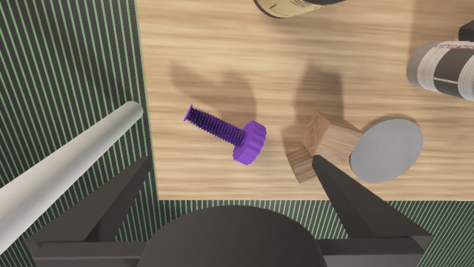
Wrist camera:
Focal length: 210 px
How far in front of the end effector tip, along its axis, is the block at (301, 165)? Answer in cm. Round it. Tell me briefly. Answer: Close to 10 centimeters.
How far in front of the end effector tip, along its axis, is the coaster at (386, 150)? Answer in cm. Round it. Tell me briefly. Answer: Close to 12 centimeters.
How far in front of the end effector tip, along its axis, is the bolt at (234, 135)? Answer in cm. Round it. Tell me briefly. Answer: Close to 9 centimeters.
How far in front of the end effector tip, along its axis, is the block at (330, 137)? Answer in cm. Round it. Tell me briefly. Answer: Close to 8 centimeters.
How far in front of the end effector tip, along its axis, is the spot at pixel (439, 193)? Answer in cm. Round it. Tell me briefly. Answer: Close to 13 centimeters.
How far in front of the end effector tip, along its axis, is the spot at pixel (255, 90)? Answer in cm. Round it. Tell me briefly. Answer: Close to 12 centimeters.
